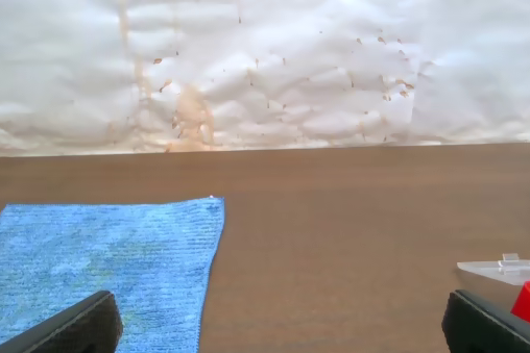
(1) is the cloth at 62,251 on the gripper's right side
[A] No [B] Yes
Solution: [A]
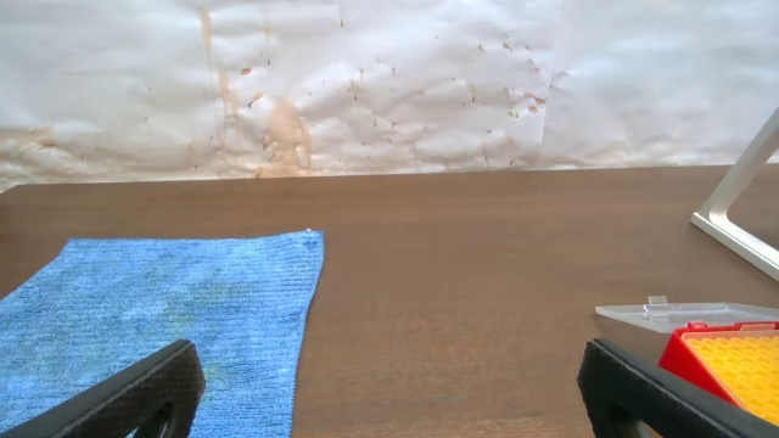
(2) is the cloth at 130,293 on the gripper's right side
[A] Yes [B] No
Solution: [B]
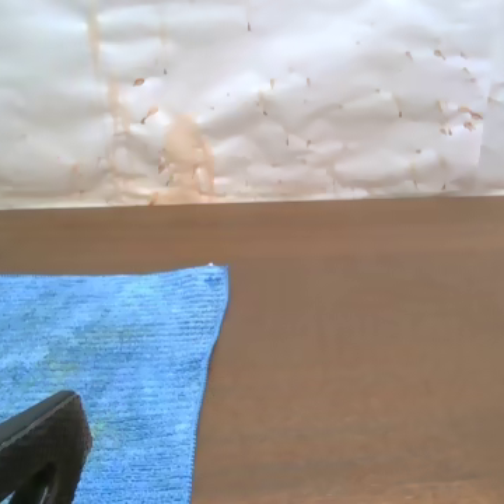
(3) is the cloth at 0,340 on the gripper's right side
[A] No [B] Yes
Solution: [A]
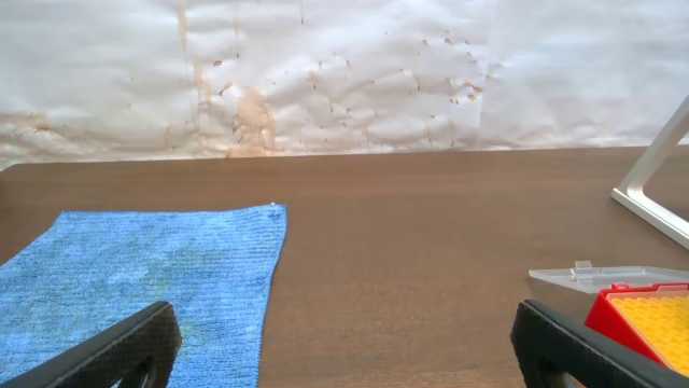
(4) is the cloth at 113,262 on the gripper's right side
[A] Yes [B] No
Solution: [B]
